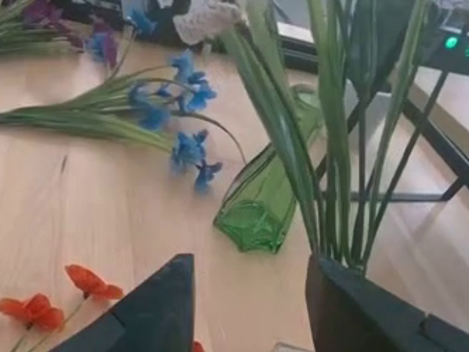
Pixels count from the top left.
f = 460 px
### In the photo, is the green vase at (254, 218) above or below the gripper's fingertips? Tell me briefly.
In the photo, the green vase at (254, 218) is above the gripper's fingertips.

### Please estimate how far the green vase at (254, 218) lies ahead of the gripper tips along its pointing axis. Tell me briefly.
About 0.240 m along the axis.

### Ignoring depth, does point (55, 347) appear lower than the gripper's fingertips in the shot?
Yes.

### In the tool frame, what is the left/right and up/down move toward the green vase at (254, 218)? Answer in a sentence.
Move the gripper 0.027 m right and 0.083 m down.

